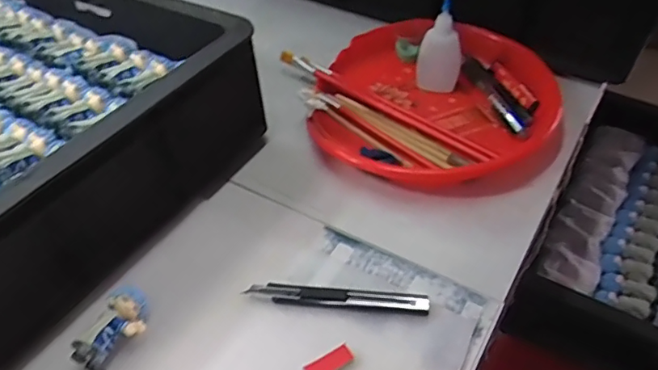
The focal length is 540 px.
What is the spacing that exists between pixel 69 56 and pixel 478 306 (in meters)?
0.441

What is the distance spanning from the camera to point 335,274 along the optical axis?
1.406 feet

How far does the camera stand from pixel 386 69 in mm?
612

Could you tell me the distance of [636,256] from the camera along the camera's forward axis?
65.9cm

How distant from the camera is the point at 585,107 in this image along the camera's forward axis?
22.79 inches

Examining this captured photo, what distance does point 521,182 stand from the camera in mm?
494

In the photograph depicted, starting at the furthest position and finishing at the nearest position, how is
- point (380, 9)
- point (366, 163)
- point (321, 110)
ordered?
point (380, 9) → point (321, 110) → point (366, 163)

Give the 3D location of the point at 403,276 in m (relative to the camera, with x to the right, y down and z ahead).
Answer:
(0.059, 0.073, 0.432)

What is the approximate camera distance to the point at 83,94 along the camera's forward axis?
19.14 inches

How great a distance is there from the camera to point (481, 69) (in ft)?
2.008

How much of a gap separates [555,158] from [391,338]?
0.254 meters

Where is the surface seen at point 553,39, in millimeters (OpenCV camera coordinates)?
(300, -194, 729)

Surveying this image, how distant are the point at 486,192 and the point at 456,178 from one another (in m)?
0.034

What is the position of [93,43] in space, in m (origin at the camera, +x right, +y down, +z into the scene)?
(-0.235, -0.142, 0.544)

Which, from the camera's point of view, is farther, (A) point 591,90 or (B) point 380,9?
(B) point 380,9

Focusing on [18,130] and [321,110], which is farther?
[321,110]

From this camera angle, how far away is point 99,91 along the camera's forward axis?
48.7 centimetres

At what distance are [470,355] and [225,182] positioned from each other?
0.269 metres

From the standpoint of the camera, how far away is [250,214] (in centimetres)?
47.6

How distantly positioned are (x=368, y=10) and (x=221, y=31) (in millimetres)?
274

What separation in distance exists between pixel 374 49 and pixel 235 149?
209 mm

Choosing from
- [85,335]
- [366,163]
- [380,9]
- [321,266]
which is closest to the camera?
[85,335]

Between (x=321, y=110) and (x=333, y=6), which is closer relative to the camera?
(x=321, y=110)
